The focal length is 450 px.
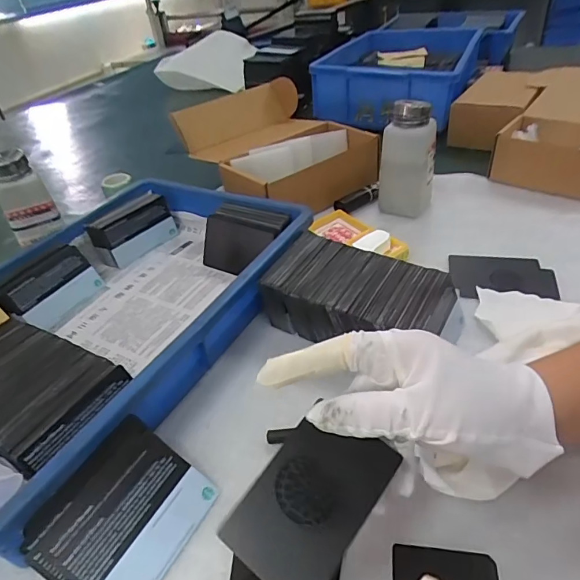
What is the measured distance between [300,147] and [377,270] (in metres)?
0.273

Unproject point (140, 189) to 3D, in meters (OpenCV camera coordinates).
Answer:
(-0.183, -0.123, 0.546)

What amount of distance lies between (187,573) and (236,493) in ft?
0.170

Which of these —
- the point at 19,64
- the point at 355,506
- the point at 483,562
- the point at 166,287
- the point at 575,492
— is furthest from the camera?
the point at 19,64

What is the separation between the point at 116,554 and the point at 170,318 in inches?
8.38

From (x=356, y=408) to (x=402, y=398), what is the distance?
24mm

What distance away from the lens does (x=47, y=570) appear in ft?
0.793

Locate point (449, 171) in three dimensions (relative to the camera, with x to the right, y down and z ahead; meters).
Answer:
(0.214, -0.159, 0.600)

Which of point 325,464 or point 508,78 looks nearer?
point 325,464

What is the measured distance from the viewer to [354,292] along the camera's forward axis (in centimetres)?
36.6

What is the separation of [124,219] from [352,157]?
0.278m

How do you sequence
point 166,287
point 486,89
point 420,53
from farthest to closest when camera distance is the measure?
1. point 420,53
2. point 486,89
3. point 166,287

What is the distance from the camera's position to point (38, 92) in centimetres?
160.1

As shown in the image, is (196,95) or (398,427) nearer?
(398,427)

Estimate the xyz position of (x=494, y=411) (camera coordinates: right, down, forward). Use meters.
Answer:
(0.103, 0.061, 0.225)

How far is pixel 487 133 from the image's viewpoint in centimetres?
65.4

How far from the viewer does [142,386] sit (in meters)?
0.310

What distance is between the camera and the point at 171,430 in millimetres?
332

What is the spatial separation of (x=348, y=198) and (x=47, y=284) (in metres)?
0.354

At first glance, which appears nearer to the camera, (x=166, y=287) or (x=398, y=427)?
(x=398, y=427)

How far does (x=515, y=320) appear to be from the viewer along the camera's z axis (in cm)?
37.7

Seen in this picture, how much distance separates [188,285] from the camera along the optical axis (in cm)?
46.3

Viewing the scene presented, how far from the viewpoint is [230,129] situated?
0.623 metres
